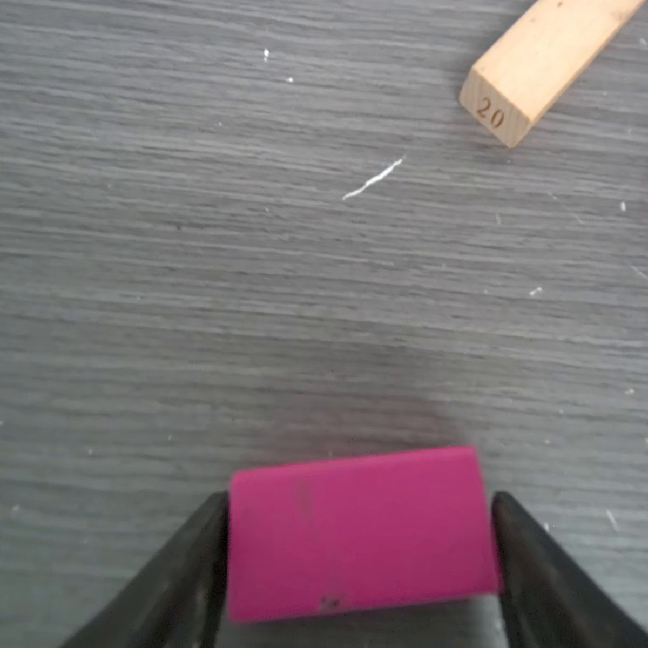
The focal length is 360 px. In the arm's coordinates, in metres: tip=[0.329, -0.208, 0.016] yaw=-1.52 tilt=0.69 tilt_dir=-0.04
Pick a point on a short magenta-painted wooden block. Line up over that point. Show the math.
Short magenta-painted wooden block: pixel (357, 532)
Where the gripper would land: (353, 516)
Offset right in the image ≈ -0.001 m
Offset up in the image ≈ 0.002 m
Image right, in the arm's axes = (cos(yaw), sin(yaw)) = (cos(-1.52), sin(-1.52)) = (0.051, -0.999)
Image up, in the arm's axes = (-sin(yaw), cos(yaw)) = (0.999, 0.051)
Move = offset right × image right + offset up × image up = -0.001 × (0.051, -0.999) + 0.002 × (0.999, 0.051) = (0.002, 0.001) m
Goal = tip + move = (0.329, -0.208) + (0.002, 0.001) = (0.331, -0.207) m
Distance to move = √(0.002² + 0.001²) = 0.002 m
Lined up to begin with (within 0.02 m)? 0.002 < 0.02, so yes
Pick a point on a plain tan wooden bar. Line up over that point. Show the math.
Plain tan wooden bar: pixel (538, 61)
Where the gripper would land: (353, 516)
Offset right in the image ≈ 0.052 m
Offset up in the image ≈ 0.120 m
Image right, in the arm's axes = (cos(yaw), sin(yaw)) = (cos(-1.52), sin(-1.52)) = (0.051, -0.999)
Image up, in the arm's axes = (-sin(yaw), cos(yaw)) = (0.999, 0.051)
Move = offset right × image right + offset up × image up = 0.052 × (0.051, -0.999) + 0.120 × (0.999, 0.051) = (0.123, -0.046) m
Goal = tip + move = (0.329, -0.208) + (0.123, -0.046) = (0.452, -0.254) m
Distance to move = √(0.123² + (-0.046)²) = 0.131 m
Lined up to begin with (within 0.02 m)? 0.131 ≥ 0.02, so no
